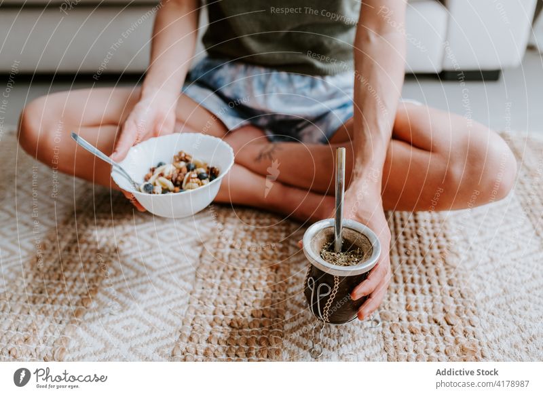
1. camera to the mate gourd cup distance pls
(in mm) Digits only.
635
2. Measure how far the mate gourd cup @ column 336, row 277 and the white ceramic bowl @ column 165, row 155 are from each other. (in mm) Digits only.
317
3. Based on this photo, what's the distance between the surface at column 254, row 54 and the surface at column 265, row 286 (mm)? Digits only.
349
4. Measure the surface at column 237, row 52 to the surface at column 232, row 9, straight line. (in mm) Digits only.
63
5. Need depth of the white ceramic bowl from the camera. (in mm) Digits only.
827
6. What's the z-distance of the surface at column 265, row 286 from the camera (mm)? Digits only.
798
